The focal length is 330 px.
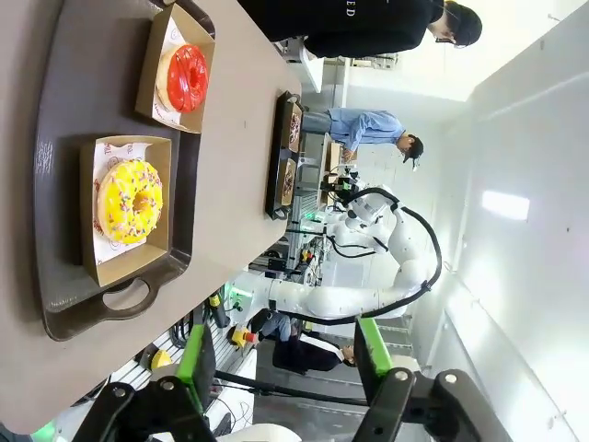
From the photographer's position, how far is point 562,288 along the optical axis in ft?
5.801

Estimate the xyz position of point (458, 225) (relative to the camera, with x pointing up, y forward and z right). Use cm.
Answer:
(0.6, 419.7, 226.0)

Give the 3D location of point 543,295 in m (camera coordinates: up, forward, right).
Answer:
(-0.532, 2.009, 1.910)

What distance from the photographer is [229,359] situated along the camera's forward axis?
1243 mm

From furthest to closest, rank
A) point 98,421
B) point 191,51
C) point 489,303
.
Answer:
point 489,303 > point 191,51 > point 98,421

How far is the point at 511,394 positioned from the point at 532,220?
1.487 m

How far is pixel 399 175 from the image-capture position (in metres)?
4.983

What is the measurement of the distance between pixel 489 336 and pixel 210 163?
3299 mm

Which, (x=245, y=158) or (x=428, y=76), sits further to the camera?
(x=428, y=76)

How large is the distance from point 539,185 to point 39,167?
3.033m

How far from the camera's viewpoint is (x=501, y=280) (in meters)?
2.782

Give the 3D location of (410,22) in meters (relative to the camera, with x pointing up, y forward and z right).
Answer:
(0.603, 0.821, 0.348)

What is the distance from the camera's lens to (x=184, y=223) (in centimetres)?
48.0

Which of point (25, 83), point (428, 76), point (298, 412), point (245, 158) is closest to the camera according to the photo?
point (25, 83)

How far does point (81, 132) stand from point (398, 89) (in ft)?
14.736

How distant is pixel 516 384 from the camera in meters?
2.085

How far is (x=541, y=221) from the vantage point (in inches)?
85.47

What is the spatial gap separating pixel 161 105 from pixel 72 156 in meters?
0.156

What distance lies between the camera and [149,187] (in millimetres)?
344

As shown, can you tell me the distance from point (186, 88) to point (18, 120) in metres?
0.222

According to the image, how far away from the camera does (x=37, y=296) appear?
236 millimetres

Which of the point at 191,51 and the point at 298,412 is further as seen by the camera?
the point at 298,412

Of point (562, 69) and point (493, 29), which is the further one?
point (493, 29)
